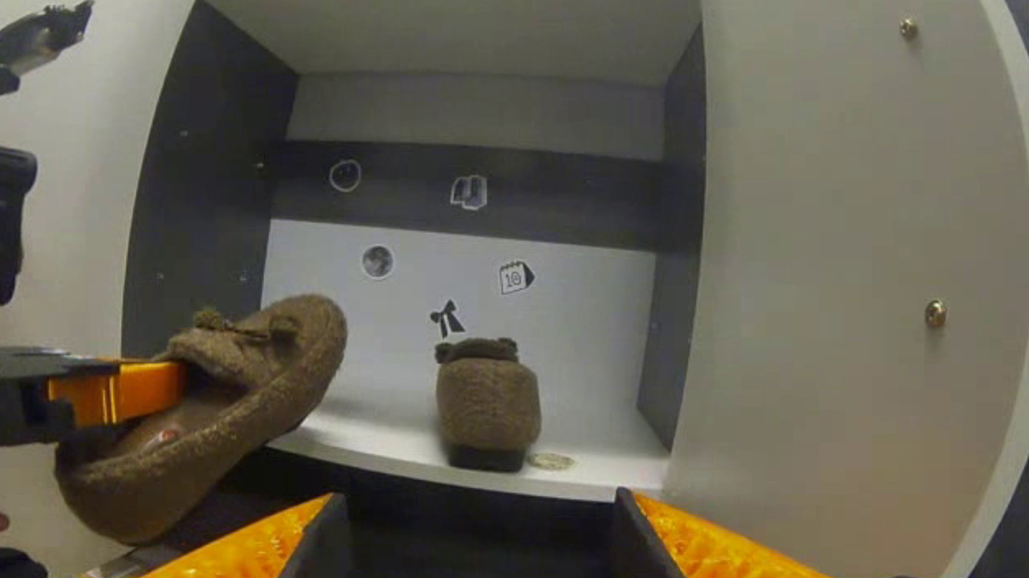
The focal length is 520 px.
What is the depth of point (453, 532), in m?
0.531
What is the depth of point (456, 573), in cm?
44.8
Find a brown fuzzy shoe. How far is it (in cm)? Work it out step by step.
Location: (489, 413)
Edge pixels: (438, 404), (539, 404)
Apparent span = 539 - 438 = 101 px
Actual span ~ 7.1 cm
Depth = focal length * actual span / apparent span = 520 * 7.1 / 101 = 36.6 cm
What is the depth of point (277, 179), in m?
0.645
